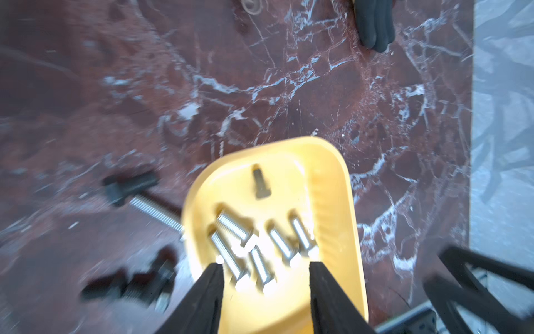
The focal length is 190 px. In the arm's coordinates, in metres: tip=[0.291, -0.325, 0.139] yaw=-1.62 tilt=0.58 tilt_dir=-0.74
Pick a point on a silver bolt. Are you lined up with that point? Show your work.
Silver bolt: at (227, 220)
Where the gripper would land: (225, 213)
Error right in the image ≈ 0.001 m
Error up in the image ≈ -0.008 m
Image right, in the arm's axes = (cos(yaw), sin(yaw)) = (cos(-1.62), sin(-1.62)) = (-0.049, -0.999)
Image up, in the arm's axes = (-sin(yaw), cos(yaw)) = (0.999, -0.049)
Move = error right × image right + error up × image up = 0.001 × (-0.049, -0.999) + (-0.008) × (0.999, -0.049) = (-0.008, -0.001) m
Goal = tip + move = (0.291, -0.325) + (-0.008, -0.001) = (0.283, -0.326) m
Length of the move = √((-0.008)² + (-0.001)²) = 0.008 m
Lined up (within 0.02 m)? 0.008 < 0.02, so yes
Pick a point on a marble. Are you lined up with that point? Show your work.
Marble: at (138, 86)
Where the gripper would land: (225, 213)
Error right in the image ≈ -0.080 m
Error up in the image ≈ 0.121 m
Image right, in the arm's axes = (cos(yaw), sin(yaw)) = (cos(-1.62), sin(-1.62)) = (-0.049, -0.999)
Image up, in the arm's axes = (-sin(yaw), cos(yaw)) = (0.999, -0.049)
Move = error right × image right + error up × image up = -0.080 × (-0.049, -0.999) + 0.121 × (0.999, -0.049) = (0.125, 0.074) m
Goal = tip + move = (0.291, -0.325) + (0.125, 0.074) = (0.416, -0.251) m
Length of the move = √(0.125² + 0.074²) = 0.145 m
Lined up (within 0.02 m)? 0.145 ≥ 0.02, so no
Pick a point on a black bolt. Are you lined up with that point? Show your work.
Black bolt: at (121, 189)
Where the gripper would land: (225, 213)
Error right in the image ≈ -0.091 m
Error up in the image ≈ 0.031 m
Image right, in the arm's axes = (cos(yaw), sin(yaw)) = (cos(-1.62), sin(-1.62)) = (-0.049, -0.999)
Image up, in the arm's axes = (-sin(yaw), cos(yaw)) = (0.999, -0.049)
Move = error right × image right + error up × image up = -0.091 × (-0.049, -0.999) + 0.031 × (0.999, -0.049) = (0.035, 0.089) m
Goal = tip + move = (0.291, -0.325) + (0.035, 0.089) = (0.326, -0.236) m
Length of the move = √(0.035² + 0.089²) = 0.096 m
Lined up (within 0.02 m)? 0.096 ≥ 0.02, so no
